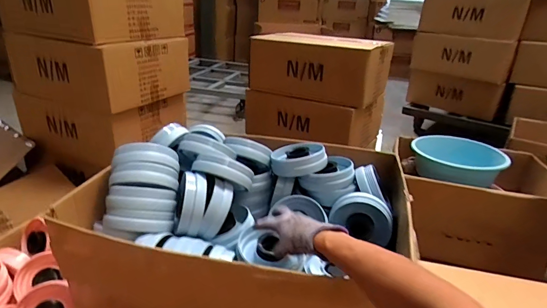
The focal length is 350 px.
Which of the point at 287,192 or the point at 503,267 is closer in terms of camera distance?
the point at 287,192

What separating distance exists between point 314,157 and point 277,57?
0.989 meters

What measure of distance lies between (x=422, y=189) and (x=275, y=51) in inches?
36.32

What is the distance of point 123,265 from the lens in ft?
1.871

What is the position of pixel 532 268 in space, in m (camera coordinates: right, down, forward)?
(0.956, 0.423, 1.280)

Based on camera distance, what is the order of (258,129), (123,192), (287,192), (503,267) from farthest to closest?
(258,129)
(503,267)
(287,192)
(123,192)

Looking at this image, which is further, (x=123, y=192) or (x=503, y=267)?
(x=503, y=267)

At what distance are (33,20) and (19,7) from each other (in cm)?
7.4

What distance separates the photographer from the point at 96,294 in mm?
632

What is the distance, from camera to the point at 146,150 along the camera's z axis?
705 mm

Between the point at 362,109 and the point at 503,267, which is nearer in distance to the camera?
the point at 503,267

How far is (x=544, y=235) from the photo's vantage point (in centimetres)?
120.8

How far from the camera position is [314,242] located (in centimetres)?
49.1

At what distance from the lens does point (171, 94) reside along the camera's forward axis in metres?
1.635

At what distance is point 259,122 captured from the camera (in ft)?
6.084

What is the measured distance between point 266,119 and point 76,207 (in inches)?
49.60

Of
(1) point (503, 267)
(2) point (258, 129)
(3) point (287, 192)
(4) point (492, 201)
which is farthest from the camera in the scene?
(2) point (258, 129)

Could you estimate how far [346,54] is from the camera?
1540 millimetres

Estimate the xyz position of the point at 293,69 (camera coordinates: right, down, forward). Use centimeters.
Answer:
(9.5, -40.8, 167.9)

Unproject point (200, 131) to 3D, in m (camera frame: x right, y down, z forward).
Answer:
(-0.195, -0.061, 0.923)

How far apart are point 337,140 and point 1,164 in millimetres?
1636

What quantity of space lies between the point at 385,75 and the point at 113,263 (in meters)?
1.643

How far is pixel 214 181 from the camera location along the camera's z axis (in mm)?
711
